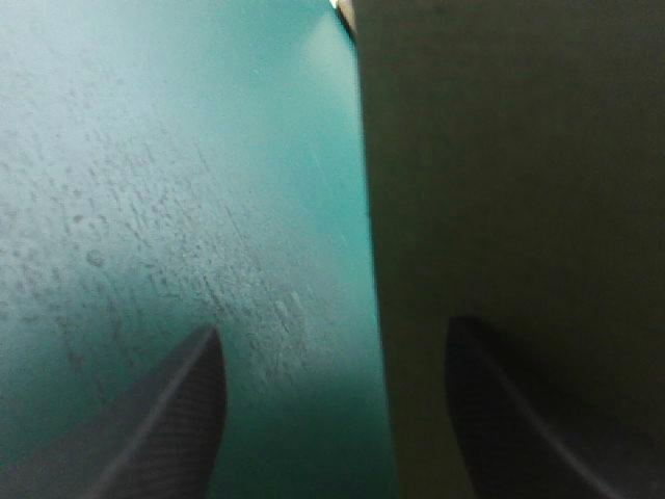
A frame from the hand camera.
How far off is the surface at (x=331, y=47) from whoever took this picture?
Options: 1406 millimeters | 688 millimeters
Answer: 688 millimeters
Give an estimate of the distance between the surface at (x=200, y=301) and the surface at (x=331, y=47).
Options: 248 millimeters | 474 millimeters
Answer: 474 millimeters
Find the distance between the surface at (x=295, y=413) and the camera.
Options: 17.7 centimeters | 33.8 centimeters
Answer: 33.8 centimeters
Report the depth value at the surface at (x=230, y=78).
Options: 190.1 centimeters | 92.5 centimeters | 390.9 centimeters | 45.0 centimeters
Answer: 45.0 centimeters
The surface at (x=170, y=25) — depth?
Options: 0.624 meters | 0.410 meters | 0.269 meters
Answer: 0.410 meters
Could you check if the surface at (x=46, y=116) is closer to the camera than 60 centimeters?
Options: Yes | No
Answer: Yes
